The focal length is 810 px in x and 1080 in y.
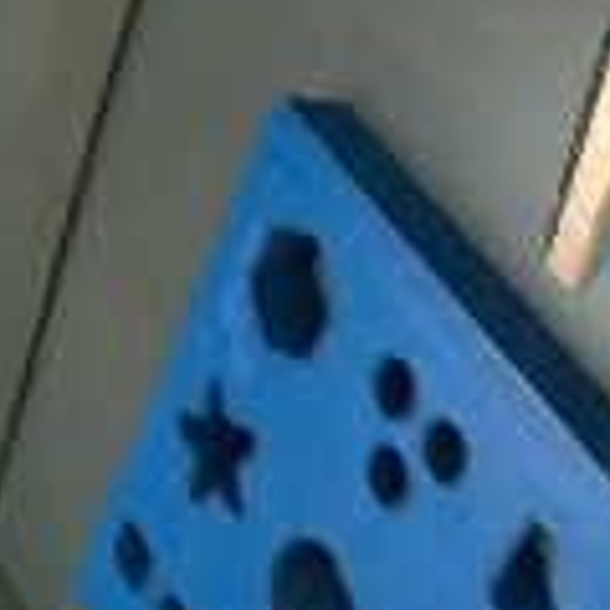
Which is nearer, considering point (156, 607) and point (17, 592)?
point (156, 607)

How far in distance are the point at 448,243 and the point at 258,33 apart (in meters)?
0.135

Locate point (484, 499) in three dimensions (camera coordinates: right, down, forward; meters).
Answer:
(0.065, 0.052, 0.293)

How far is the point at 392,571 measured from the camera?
0.318 meters

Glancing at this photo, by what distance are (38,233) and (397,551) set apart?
27.2 centimetres

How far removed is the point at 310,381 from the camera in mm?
333

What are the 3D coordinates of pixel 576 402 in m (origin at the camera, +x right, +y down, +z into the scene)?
(0.099, 0.026, 0.292)

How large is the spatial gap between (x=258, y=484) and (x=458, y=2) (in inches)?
6.96

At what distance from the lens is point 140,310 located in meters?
0.457

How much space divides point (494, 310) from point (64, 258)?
28.8 centimetres

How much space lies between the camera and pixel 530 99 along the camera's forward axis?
1.046 ft

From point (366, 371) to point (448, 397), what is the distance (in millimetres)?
35

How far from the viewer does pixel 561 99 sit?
0.312 metres

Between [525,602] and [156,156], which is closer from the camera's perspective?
[525,602]

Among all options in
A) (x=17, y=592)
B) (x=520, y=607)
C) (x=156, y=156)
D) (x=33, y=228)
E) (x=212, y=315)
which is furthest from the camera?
(x=17, y=592)

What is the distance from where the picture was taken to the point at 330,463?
1.084 ft

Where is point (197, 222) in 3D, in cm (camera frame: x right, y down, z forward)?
(-5.7, -3.3, 42.8)

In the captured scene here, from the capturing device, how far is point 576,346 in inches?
12.53

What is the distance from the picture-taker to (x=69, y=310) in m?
0.493

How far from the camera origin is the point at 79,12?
0.431m

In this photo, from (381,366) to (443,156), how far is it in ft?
0.253

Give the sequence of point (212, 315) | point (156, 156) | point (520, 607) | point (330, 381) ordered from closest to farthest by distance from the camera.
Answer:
point (520, 607) → point (330, 381) → point (212, 315) → point (156, 156)
